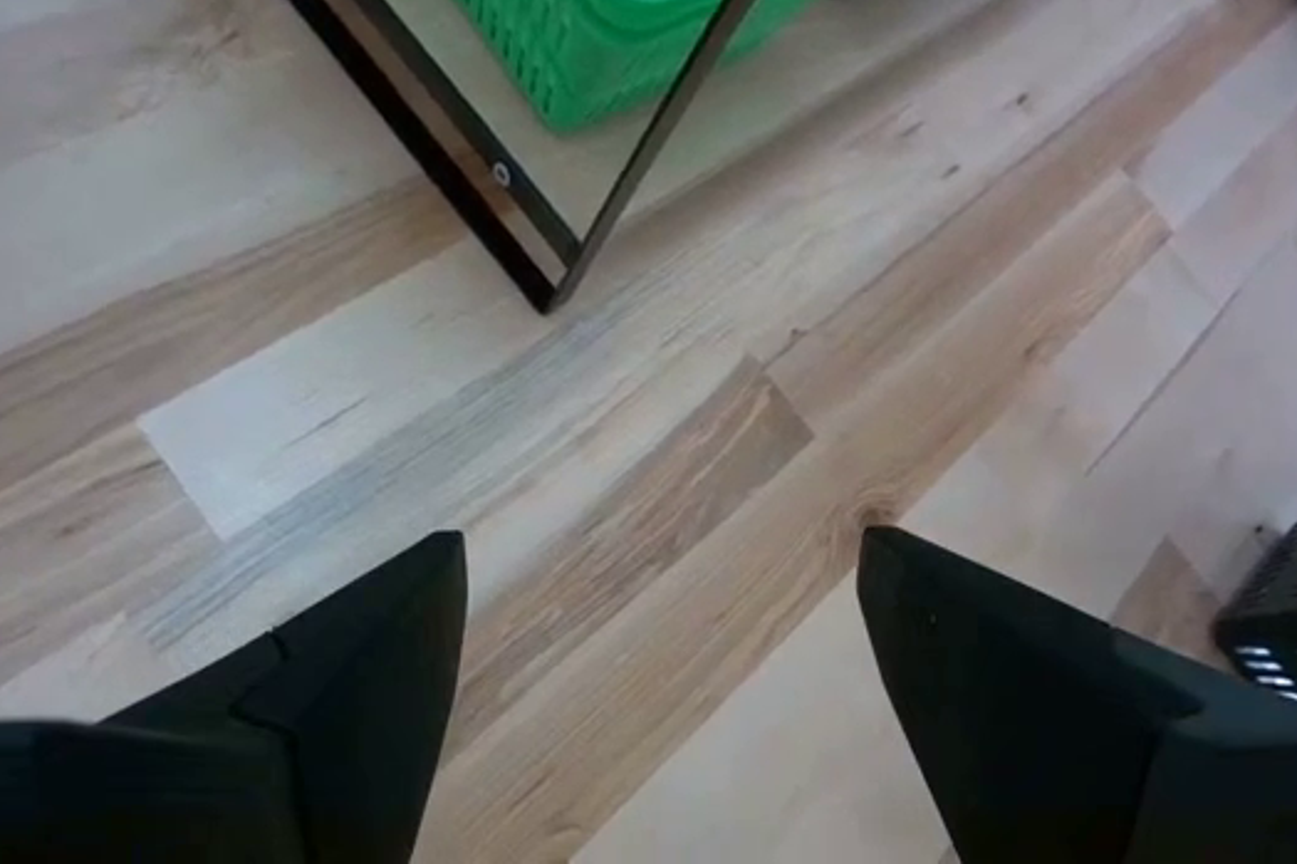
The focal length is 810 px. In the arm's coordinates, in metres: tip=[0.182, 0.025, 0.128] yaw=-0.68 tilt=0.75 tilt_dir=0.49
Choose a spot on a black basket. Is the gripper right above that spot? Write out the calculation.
Black basket: pixel (1293, 627)
Where the gripper would land: (459, 640)
Error right in the picture ≈ 0.311 m
Error up in the picture ≈ 0.006 m
Picture right, in the arm's axes = (cos(yaw), sin(yaw)) = (cos(-0.68), sin(-0.68)) = (0.778, -0.629)
Picture up, in the arm's axes = (-sin(yaw), cos(yaw)) = (0.629, 0.778)
Move = error right · picture right + error up · picture up = 0.311 · (0.778, -0.629) + 0.006 · (0.629, 0.778) = (0.246, -0.191) m
Target = tip + move = (0.182, 0.025) + (0.246, -0.191) = (0.428, -0.166) m
Length of the move = √(0.246² + (-0.191)²) = 0.311 m
Lined up (within 0.02 m)? 0.311 ≥ 0.02, so no
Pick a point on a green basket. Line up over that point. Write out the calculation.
Green basket: pixel (590, 33)
Where the gripper would land: (459, 640)
Error right in the picture ≈ 0.007 m
Error up in the picture ≈ 0.138 m
Picture right, in the arm's axes = (cos(yaw), sin(yaw)) = (cos(-0.68), sin(-0.68)) = (0.778, -0.629)
Picture up, in the arm's axes = (-sin(yaw), cos(yaw)) = (0.629, 0.778)
Move = error right · picture right + error up · picture up = 0.007 · (0.778, -0.629) + 0.138 · (0.629, 0.778) = (0.092, 0.103) m
Target = tip + move = (0.182, 0.025) + (0.092, 0.103) = (0.274, 0.128) m
Length of the move = √(0.092² + 0.103²) = 0.138 m
Lined up to begin with (within 0.02 m)? 0.138 ≥ 0.02, so no
